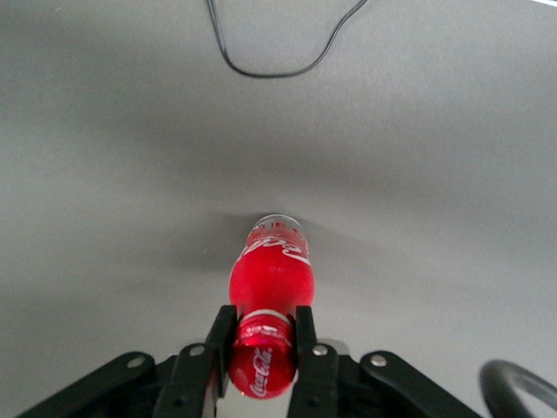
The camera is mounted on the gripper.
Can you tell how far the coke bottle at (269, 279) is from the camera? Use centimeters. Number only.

17.3

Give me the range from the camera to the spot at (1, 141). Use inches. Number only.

11.4

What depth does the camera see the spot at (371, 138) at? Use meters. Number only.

0.298

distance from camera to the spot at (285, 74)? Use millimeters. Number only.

285

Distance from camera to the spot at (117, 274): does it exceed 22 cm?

Yes.

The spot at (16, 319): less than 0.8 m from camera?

Yes.

